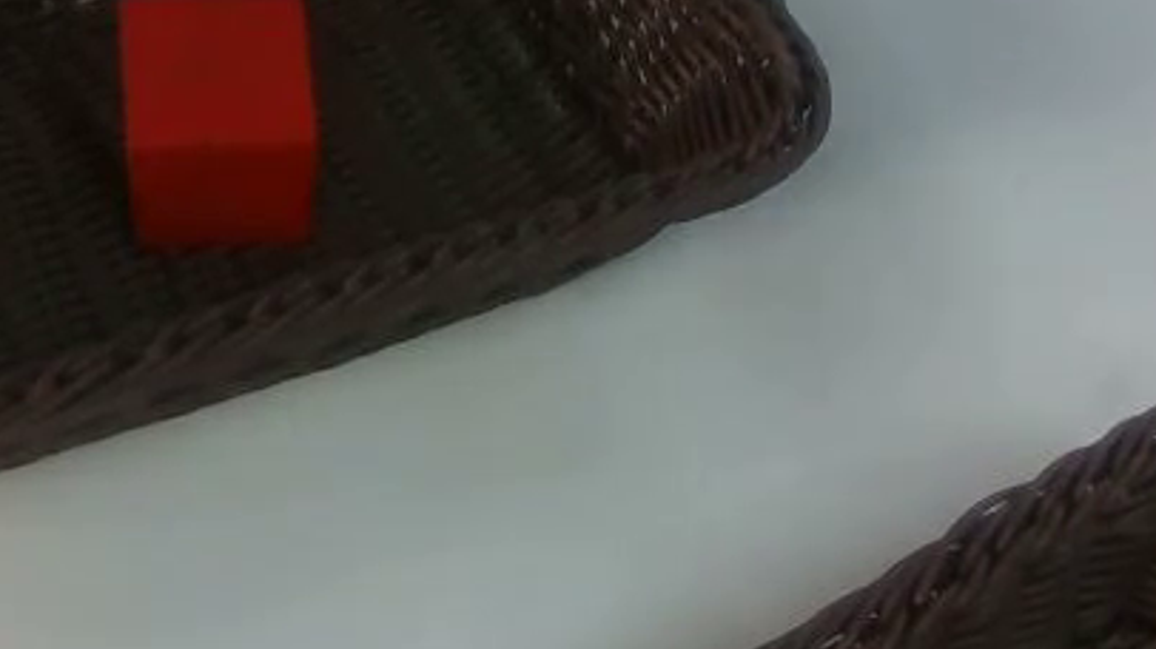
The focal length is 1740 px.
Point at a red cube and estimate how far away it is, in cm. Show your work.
Pixel: (223, 112)
Opposite edges: (125, 122), (318, 113)
Size in the image = √((318 − 125)² + (122 − 113)²) = 193 px
Physical size ≈ 5.0 cm
Depth = focal length × physical size / size in the image = 1740 × 5.0 / 193 = 45.1 cm
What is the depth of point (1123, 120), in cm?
55.3
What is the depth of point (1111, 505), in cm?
41.1
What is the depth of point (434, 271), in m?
0.43
